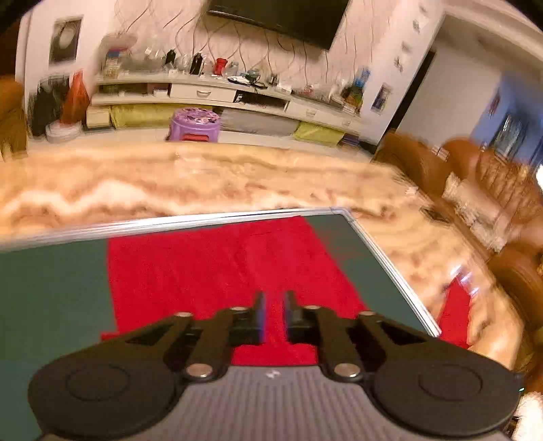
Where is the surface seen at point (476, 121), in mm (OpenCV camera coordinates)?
(2687, -1495, 2315)

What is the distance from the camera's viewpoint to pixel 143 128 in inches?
58.48

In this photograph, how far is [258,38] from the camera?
63.33 inches

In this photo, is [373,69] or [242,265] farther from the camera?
[373,69]

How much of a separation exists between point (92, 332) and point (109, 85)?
5.735ft

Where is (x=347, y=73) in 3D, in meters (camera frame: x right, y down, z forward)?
(0.727, -1.617, 2.121)

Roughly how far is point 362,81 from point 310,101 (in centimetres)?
85.5

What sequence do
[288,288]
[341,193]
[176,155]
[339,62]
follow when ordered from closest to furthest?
[288,288], [176,155], [341,193], [339,62]

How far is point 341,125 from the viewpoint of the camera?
2.22m

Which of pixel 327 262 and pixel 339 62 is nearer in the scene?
pixel 327 262

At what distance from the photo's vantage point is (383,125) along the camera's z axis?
9.042ft

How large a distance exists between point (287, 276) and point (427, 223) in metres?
0.58

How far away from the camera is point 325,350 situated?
67 millimetres

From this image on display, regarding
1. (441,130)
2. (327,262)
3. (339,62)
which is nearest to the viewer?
(327,262)

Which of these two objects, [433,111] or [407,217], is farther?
[433,111]

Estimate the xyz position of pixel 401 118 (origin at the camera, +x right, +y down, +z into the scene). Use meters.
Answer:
(1.813, -1.649, 3.044)

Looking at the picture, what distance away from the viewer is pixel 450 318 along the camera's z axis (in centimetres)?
40.1

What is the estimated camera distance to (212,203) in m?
0.43

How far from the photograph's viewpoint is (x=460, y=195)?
1392 millimetres

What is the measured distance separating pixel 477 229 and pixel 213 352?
1816 mm

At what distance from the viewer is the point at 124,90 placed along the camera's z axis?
128.8cm

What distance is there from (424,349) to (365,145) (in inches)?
121.76

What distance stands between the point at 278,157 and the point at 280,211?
247mm
